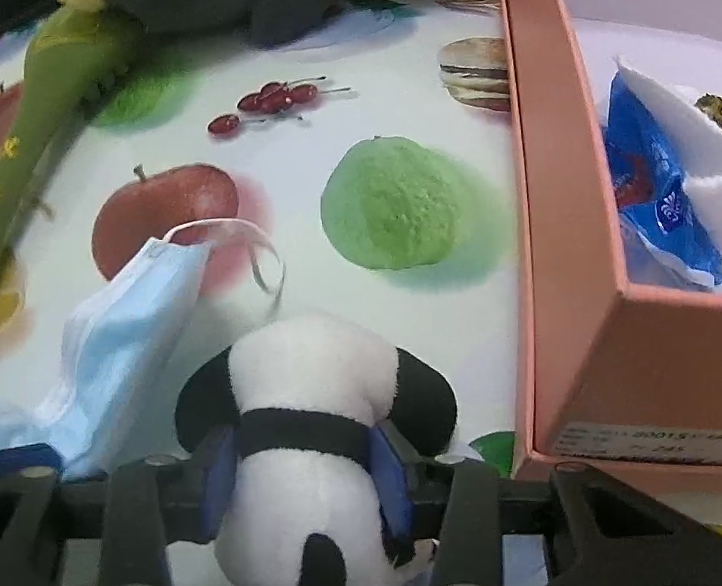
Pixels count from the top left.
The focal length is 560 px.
Prompt: how far away is the spot at pixel 625,191 from the camera in this shot
Report lengths in mm. Roughly is fine.
Response: 233 millimeters

Prompt: how far away is the spot at pixel 708,276 from the camera in this shot
Report lengths in mm. Roughly is fine.
Response: 174 millimeters

Prompt: how far away is the spot at pixel 466,58 from the camera in this shot
Report lengths in mm. Roughly is fine.
Response: 347 millimeters

Prompt: how far away is the spot at pixel 456,506 from the camera in this shot
Report lengths in mm. Roughly is fine.
Response: 82 millimeters

